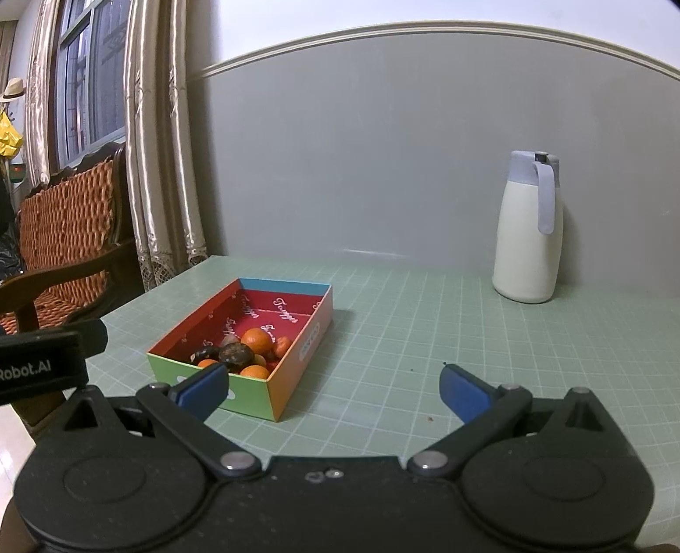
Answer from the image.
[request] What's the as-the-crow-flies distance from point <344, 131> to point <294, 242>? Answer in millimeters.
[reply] ~303 mm
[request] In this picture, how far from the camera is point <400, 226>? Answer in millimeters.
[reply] ~703 mm
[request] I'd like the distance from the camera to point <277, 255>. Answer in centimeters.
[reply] ~85.1 cm
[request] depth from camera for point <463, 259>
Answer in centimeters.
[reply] ~67.2 cm
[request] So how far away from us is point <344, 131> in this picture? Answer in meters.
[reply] ~0.676 m
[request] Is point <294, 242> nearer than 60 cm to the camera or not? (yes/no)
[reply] no
